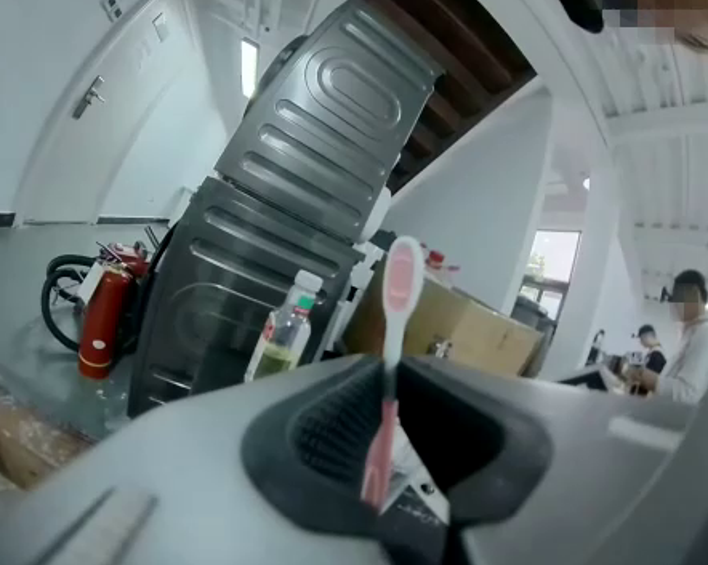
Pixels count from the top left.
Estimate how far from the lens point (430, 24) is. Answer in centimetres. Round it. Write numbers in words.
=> Ninety-five centimetres.
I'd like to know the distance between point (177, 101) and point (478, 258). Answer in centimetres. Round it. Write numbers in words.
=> Three hundred twenty-six centimetres.
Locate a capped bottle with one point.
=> (284, 330)
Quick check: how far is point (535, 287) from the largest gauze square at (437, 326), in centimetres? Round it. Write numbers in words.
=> Largest gauze square not found.
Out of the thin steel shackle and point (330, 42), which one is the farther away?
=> No thin steel shackle visible.
